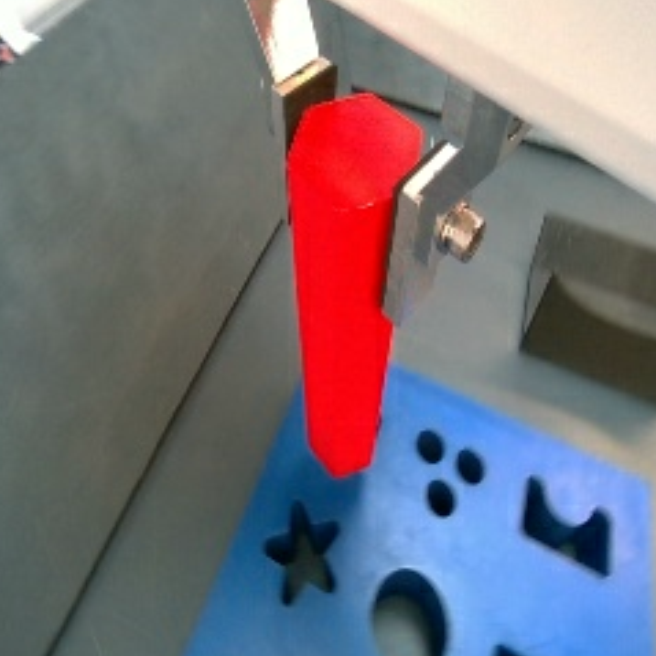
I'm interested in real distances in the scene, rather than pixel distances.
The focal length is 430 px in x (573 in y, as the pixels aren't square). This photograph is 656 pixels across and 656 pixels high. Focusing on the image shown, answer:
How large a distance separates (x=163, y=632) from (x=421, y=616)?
0.170 metres

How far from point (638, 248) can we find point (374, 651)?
356 millimetres

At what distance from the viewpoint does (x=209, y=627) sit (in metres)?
0.236

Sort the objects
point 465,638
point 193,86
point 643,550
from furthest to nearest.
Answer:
point 193,86 → point 643,550 → point 465,638

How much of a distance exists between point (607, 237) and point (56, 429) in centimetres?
46.8

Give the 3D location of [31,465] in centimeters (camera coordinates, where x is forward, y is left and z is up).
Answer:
(27.0, 19.0, -6.6)

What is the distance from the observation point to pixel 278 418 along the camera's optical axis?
351mm

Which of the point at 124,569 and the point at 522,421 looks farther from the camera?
the point at 522,421

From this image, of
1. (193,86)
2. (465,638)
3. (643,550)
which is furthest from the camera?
(193,86)

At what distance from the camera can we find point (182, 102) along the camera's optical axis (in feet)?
1.219

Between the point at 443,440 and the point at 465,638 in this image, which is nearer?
the point at 465,638

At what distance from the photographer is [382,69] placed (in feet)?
1.871

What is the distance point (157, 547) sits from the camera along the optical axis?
304 millimetres

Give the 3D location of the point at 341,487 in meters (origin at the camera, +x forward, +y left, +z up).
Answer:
(0.273, -0.009, -0.076)

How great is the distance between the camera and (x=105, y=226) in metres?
0.316

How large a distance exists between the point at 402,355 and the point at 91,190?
0.866ft

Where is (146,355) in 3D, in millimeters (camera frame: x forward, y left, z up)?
(332, 141, -16)

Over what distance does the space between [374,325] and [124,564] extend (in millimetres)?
252

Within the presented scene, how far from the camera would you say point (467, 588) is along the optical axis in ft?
0.800

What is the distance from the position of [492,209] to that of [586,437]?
0.204 meters

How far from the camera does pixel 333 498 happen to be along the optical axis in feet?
0.883

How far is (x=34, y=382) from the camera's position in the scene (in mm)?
274

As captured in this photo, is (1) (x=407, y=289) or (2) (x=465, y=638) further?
(2) (x=465, y=638)
